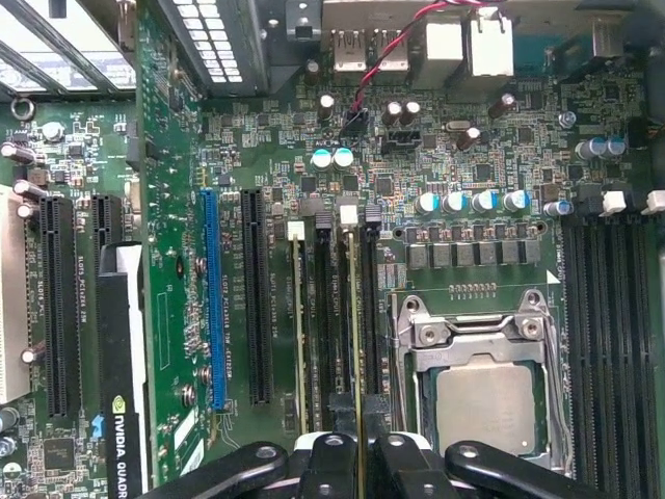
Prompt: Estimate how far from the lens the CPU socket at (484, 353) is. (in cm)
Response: 17.9cm

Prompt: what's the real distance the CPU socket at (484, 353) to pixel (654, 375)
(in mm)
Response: 85mm

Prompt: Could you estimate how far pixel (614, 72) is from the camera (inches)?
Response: 7.6in

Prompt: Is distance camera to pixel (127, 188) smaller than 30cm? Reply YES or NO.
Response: YES

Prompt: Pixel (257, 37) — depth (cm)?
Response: 14.3cm

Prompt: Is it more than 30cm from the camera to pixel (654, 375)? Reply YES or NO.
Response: NO

